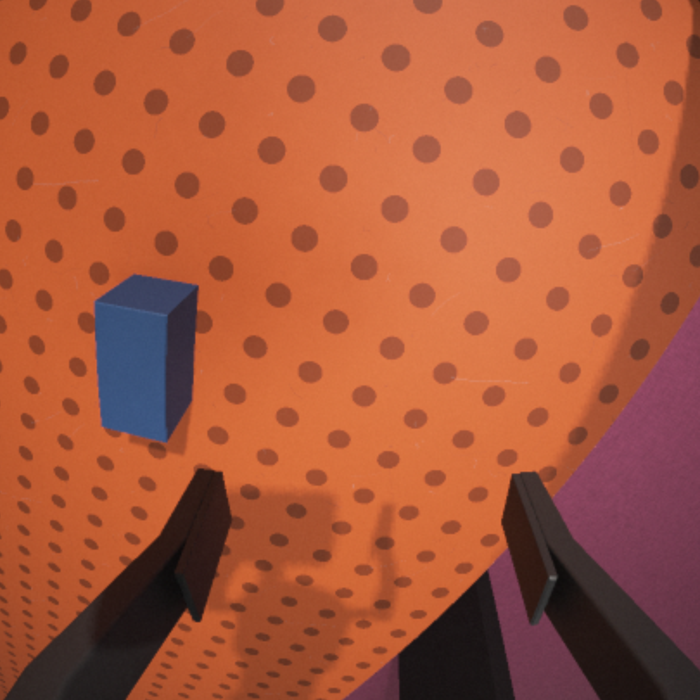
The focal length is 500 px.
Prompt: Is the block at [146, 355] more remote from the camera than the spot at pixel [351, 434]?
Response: no

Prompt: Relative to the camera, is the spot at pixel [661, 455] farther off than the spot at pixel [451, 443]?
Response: yes

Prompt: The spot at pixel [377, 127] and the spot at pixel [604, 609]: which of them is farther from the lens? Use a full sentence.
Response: Comparing how far the spot at pixel [377, 127] and the spot at pixel [604, 609] are from the camera, the farther is the spot at pixel [377, 127].

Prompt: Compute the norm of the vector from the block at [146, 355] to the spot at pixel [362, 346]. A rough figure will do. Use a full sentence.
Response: The straight-line distance between the block at [146, 355] and the spot at pixel [362, 346] is 11 cm.

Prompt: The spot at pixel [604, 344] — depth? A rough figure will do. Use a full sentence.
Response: From where the picture was taken, the spot at pixel [604, 344] is about 25 cm away.

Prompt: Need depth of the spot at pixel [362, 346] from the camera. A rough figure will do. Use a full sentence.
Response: Along the camera's viewing axis, the spot at pixel [362, 346] is 26 cm out.

